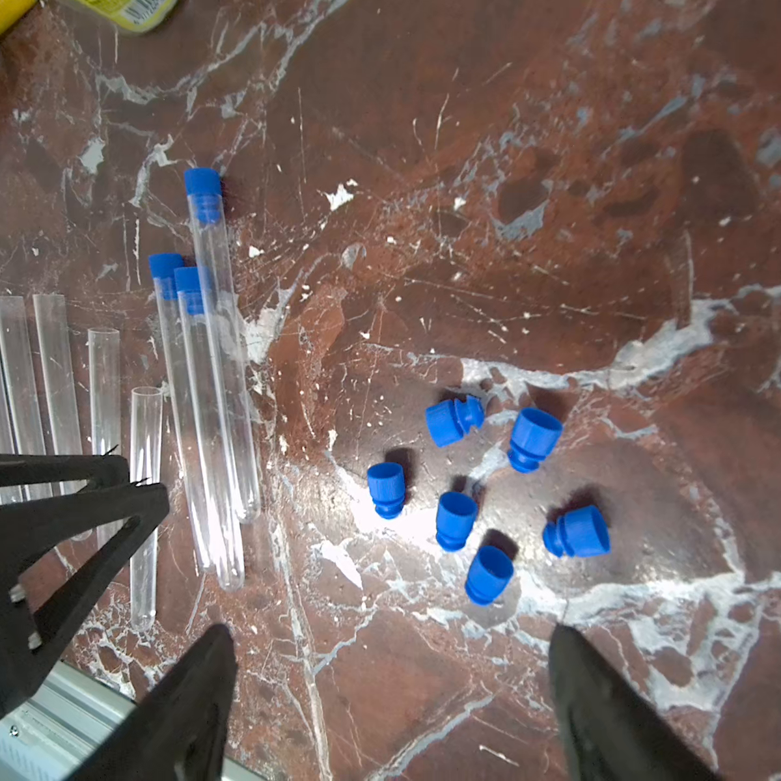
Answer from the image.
My fingers reach the test tube at (213, 258) once I move 8 cm left, 5 cm up and 15 cm forward.
The straight-line distance between the gripper tips and the bright-blue plastic stopper at (578, 535) is 9 cm.
Centering the tool tip on the blue stopper at (539, 429) calls for a sideways translation of 5 cm right.
